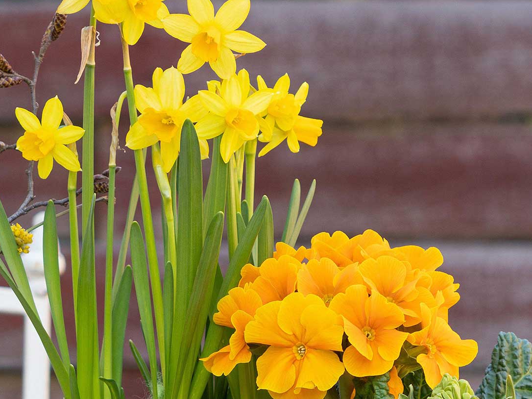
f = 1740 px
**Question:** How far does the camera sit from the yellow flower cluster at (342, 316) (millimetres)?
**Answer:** roughly 845 millimetres

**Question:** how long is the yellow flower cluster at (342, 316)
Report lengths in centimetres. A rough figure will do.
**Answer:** roughly 12 centimetres

